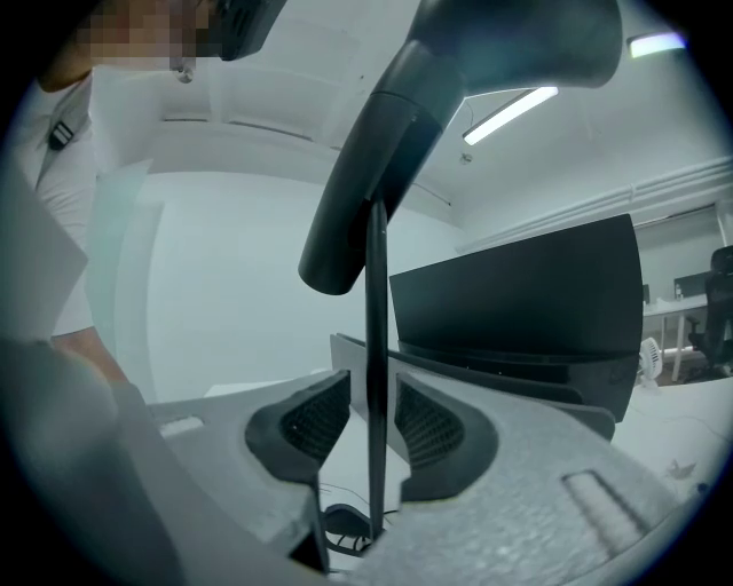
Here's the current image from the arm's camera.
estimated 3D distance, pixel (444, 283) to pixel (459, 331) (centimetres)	13.0
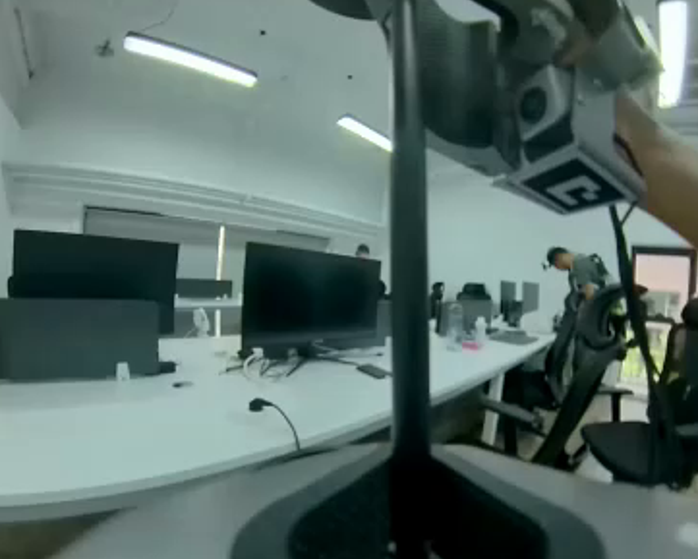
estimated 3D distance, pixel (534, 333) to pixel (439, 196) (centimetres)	348.4
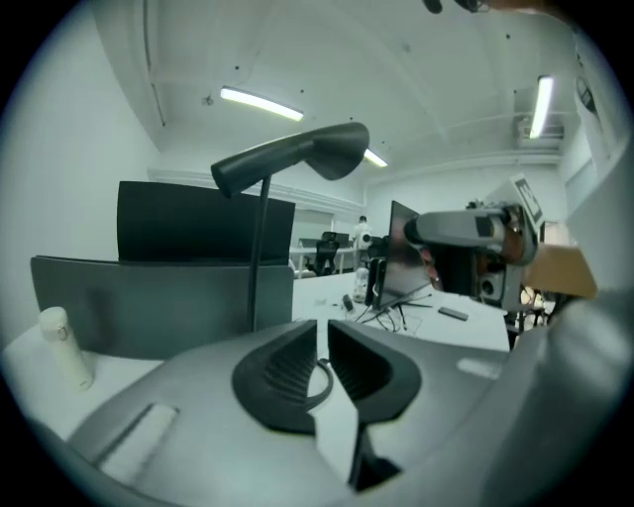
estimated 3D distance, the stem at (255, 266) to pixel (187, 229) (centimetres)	39.1
